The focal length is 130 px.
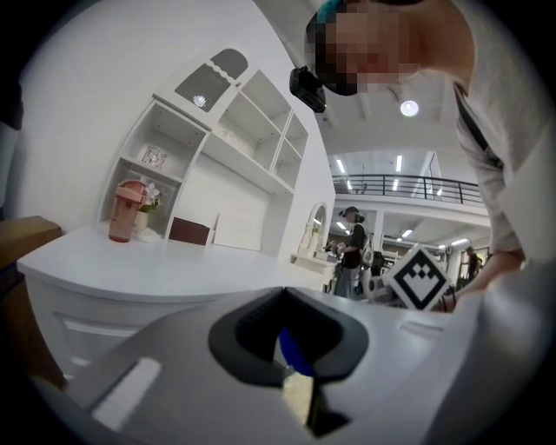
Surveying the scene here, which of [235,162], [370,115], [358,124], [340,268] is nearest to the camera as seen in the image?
[235,162]

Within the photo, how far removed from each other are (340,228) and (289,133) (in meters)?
5.365

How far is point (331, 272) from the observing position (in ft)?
4.578

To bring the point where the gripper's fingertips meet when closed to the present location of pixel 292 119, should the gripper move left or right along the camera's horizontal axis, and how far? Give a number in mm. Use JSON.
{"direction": "right", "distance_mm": 89}

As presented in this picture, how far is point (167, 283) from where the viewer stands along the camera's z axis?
0.185 meters

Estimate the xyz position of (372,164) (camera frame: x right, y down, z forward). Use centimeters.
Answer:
(386.1, -244.1, 460.8)

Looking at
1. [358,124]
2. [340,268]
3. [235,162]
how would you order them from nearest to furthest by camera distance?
[235,162] → [340,268] → [358,124]

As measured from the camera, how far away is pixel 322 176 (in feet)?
6.259

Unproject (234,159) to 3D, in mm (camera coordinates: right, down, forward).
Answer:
(-261, -359, 681)

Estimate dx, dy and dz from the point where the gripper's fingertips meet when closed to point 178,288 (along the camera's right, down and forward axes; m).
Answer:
(-0.195, 0.069, 0.078)

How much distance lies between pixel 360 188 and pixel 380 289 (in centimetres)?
501.6

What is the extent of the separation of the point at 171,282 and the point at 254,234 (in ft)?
2.707

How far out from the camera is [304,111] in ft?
4.464

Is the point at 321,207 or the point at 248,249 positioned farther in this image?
the point at 321,207

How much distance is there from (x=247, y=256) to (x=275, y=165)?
33.20 inches

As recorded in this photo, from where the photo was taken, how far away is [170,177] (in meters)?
0.389

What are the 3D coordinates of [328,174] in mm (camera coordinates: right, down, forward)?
(831, -834, 2115)

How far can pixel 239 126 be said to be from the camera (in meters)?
0.786

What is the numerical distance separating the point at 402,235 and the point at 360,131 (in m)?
4.296

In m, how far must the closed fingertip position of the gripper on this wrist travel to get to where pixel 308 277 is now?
0.537

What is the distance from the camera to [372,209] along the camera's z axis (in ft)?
11.225

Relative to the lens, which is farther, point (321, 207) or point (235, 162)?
point (321, 207)

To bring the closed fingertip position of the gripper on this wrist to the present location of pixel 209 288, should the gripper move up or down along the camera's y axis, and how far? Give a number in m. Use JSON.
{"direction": "down", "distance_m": 0.085}

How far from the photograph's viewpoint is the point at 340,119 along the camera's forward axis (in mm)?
3967

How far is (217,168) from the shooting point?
0.750 meters

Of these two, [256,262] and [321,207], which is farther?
[321,207]

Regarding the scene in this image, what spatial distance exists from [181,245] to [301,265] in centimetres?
122.4
